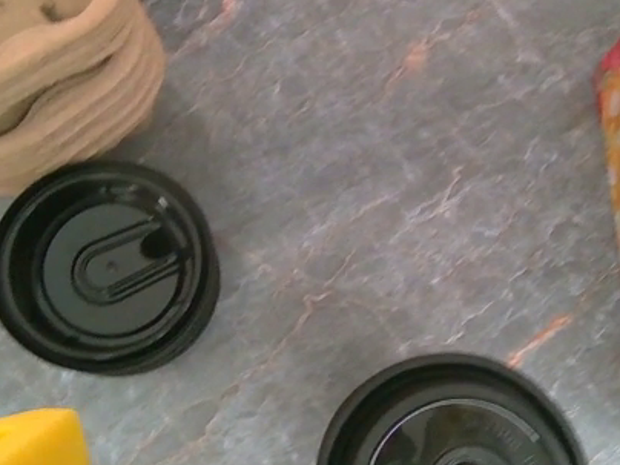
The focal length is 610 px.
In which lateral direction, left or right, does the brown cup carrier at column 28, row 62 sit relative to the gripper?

left

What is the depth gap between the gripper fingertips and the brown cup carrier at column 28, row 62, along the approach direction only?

0.142 metres

